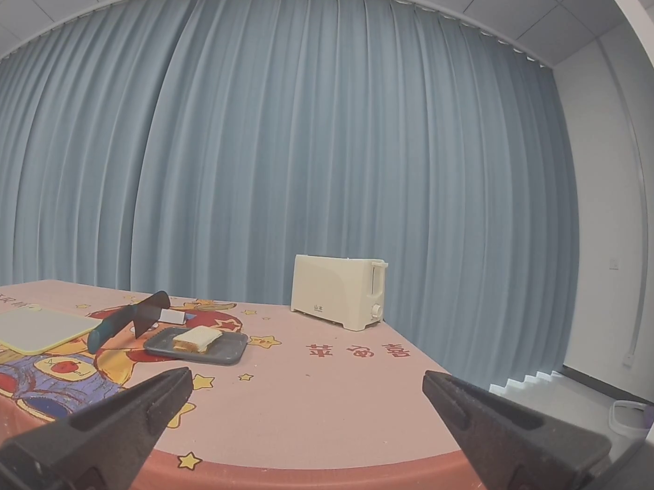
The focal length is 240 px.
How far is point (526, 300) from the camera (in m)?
1.292
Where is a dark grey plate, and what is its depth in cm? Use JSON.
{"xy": [227, 350], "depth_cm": 34.9}
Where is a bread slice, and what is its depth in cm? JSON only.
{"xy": [195, 340], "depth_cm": 33.9}
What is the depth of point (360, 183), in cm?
122.8
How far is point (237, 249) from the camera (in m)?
1.186
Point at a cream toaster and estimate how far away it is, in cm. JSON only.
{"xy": [339, 290], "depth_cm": 55.0}
